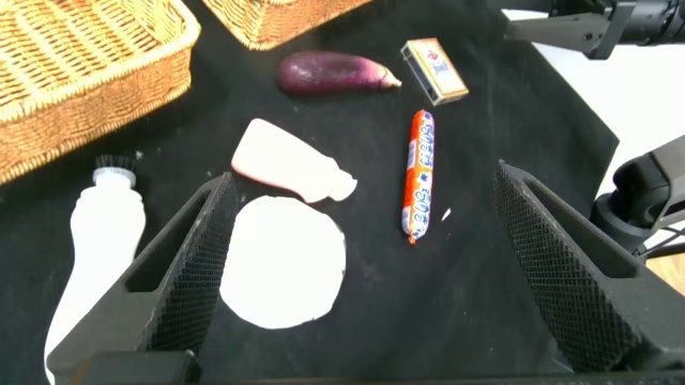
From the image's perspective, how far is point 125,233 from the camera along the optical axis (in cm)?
22.7

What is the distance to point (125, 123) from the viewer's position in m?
0.29

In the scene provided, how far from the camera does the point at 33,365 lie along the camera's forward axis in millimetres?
204

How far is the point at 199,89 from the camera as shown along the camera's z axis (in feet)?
1.08

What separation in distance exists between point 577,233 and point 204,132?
0.975 ft

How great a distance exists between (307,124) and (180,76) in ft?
0.42

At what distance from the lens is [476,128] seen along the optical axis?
491 mm

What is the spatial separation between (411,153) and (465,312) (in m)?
0.18

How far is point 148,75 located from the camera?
266 millimetres

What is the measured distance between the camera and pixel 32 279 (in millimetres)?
221

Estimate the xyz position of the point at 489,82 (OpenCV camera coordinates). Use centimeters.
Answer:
(24.8, -17.5, 55.4)

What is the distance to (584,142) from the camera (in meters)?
0.61

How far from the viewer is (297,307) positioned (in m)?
0.28

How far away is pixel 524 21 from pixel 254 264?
0.31 metres

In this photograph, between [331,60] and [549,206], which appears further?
[331,60]

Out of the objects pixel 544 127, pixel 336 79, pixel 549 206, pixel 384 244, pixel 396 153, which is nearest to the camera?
pixel 549 206

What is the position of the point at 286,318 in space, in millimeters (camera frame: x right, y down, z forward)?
(-39, 101, 274)

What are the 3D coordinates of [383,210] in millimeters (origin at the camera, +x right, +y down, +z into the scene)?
(50, 20, 365)

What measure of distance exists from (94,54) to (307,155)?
0.663 ft

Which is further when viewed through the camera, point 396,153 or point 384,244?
point 396,153

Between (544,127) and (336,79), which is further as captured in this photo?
(544,127)

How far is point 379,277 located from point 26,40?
0.36m

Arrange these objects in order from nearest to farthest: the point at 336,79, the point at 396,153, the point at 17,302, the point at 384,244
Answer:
the point at 17,302, the point at 384,244, the point at 336,79, the point at 396,153
